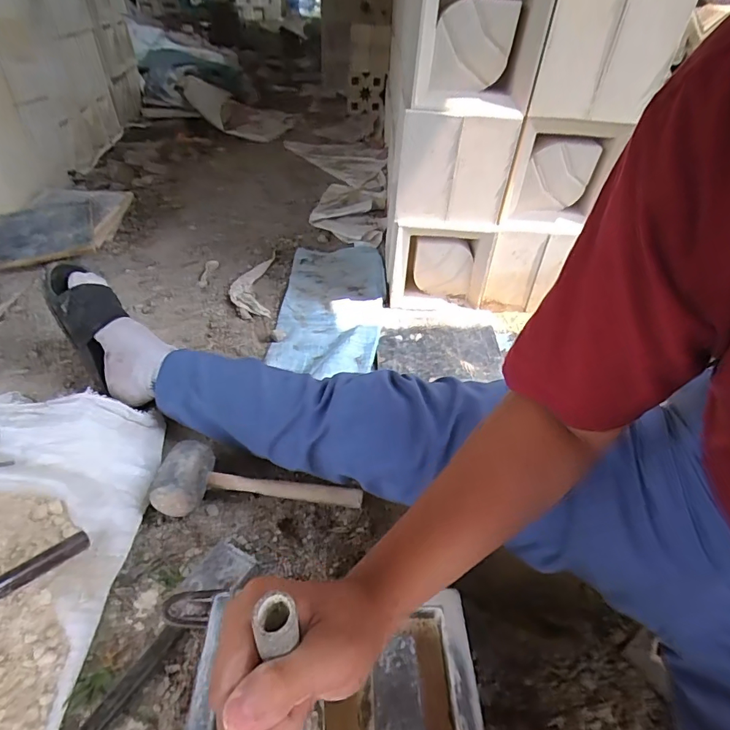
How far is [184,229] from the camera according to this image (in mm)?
1330

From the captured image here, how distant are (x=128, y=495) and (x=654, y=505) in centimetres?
64.5

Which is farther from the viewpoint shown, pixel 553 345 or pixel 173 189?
pixel 173 189

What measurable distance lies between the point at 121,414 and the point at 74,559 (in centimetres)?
22.8

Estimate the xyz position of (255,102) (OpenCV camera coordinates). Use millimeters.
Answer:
(-593, -1419, 2461)

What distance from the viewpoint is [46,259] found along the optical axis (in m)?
1.078

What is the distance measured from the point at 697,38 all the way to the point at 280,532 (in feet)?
3.919

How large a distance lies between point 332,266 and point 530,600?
0.878 meters

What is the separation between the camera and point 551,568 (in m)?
0.480

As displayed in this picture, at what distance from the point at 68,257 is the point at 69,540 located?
2.537ft

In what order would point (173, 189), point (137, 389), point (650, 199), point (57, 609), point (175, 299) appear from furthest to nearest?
point (173, 189), point (175, 299), point (137, 389), point (57, 609), point (650, 199)

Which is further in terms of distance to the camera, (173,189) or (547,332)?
(173,189)

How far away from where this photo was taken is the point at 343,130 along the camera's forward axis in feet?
8.173

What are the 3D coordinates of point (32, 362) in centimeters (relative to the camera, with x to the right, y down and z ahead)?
(-62.1, -0.4, 85.0)

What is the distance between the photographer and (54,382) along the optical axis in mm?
818

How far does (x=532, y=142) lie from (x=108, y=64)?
1.558 metres

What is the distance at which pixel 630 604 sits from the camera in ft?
1.337

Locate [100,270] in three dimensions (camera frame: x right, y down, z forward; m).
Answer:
(-0.641, -0.228, 1.101)

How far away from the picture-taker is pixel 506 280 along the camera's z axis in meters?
1.016

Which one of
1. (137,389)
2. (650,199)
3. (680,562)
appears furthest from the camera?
(137,389)

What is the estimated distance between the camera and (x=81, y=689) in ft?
1.579

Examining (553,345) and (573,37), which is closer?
(553,345)

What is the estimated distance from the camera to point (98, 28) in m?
1.487
